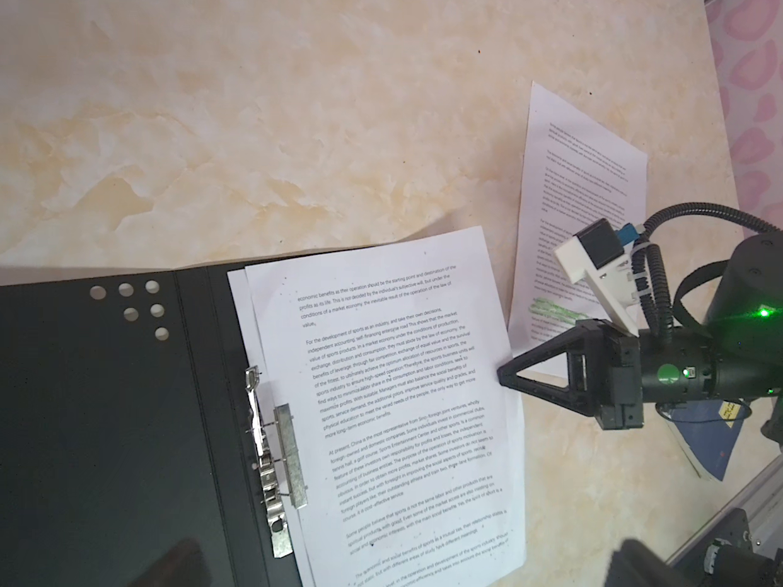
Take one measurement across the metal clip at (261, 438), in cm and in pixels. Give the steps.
Physical span ≈ 13.3 cm
Edge pixels: (248, 368), (283, 556)
Span in the image = √((283 - 248)² + (556 - 368)²) = 191 px
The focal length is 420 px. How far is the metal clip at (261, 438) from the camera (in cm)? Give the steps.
Distance = focal length × physical span / span in the image = 420 × 13.3 / 191 = 29.2 cm
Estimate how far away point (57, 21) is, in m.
0.268
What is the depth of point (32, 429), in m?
0.246
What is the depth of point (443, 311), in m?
0.394
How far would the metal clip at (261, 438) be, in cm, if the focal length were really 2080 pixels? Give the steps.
Distance = focal length × physical span / span in the image = 2080 × 13.3 / 191 = 144.8 cm
